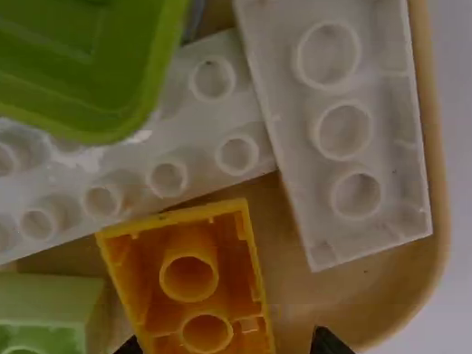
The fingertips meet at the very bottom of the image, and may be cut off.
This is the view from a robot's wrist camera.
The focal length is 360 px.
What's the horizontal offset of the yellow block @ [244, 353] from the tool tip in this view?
right by 0.004 metres
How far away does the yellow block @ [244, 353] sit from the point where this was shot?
0.094 metres
